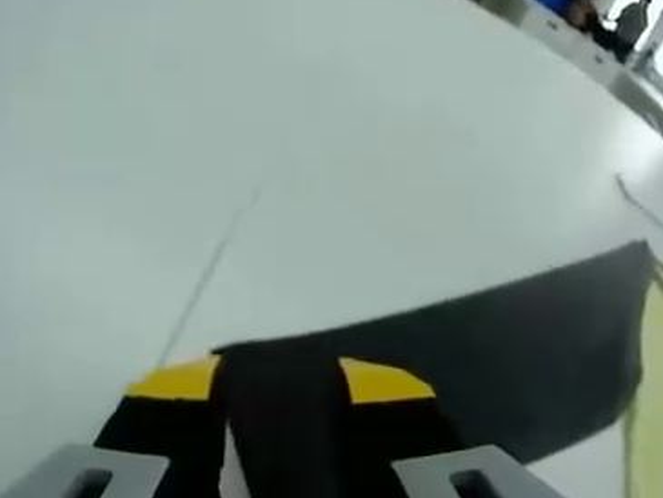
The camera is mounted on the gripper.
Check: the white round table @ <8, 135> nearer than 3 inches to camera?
No
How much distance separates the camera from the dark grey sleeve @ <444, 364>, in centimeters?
Around 18.6 centimeters
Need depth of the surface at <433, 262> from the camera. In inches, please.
Around 8.9 inches
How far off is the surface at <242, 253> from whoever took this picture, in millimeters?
Around 186 millimeters
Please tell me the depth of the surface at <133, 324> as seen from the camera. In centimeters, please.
Around 14.7 centimeters
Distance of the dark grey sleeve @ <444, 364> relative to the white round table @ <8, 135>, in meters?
Around 0.284 meters
